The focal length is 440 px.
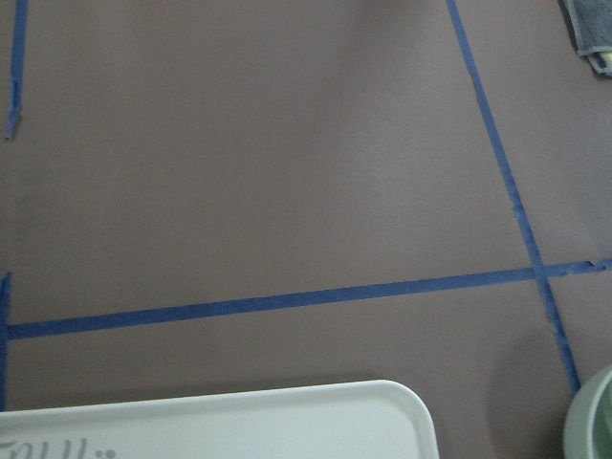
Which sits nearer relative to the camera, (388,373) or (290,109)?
(388,373)

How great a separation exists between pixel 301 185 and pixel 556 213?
0.215 m

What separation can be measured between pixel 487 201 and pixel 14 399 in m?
0.371

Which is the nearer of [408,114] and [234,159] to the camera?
[234,159]

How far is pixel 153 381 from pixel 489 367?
237 millimetres

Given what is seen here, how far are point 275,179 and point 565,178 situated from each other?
25.2cm

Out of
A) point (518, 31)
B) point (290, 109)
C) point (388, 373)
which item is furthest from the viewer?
point (518, 31)

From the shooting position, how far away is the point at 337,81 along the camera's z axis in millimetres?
390

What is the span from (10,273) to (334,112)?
0.893 ft

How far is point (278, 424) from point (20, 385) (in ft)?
0.551

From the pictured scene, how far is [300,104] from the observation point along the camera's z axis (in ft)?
1.240

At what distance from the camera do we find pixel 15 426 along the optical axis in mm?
271

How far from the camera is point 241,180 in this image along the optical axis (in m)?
0.349

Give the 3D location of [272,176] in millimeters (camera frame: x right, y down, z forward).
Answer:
(-27, -44, 353)

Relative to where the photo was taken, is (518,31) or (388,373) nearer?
(388,373)

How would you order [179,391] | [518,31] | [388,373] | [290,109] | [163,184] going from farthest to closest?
[518,31] → [290,109] → [163,184] → [388,373] → [179,391]

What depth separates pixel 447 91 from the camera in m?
0.401

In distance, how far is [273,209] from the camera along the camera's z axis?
34.4 cm

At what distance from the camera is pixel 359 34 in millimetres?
409

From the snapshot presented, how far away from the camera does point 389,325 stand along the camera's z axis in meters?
0.326

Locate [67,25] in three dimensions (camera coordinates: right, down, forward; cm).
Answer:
(-20.2, -17.5, 37.4)

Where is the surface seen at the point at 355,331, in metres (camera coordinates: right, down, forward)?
(0.035, 0.072, 0.322)

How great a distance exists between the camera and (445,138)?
385mm
